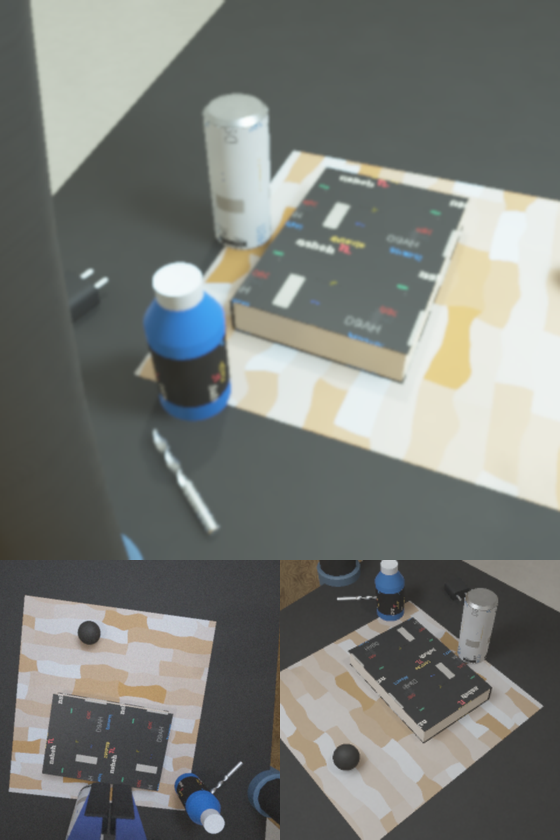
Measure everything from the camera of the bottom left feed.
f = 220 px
distance from the point at (184, 799) to the book at pixel (107, 741) is roughly 16.4 cm
Seen from the camera, the ball at pixel (88, 632) lies at a depth of 35.2 cm.
The nearer to the camera, of the point at (155, 823) and the book at pixel (107, 741), is the book at pixel (107, 741).
By my estimate, the bottle at pixel (199, 803) is 35.5 cm from the camera.
The image puts the point at (224, 642) at a depth of 42.5 cm.
In the comparison between the point at (62, 764) and the point at (233, 673), the closer to the camera is the point at (62, 764).
In camera coordinates, the point at (263, 760) has a depth of 46.0 cm.
In camera coordinates, the point at (102, 660) has a depth of 39.8 cm.
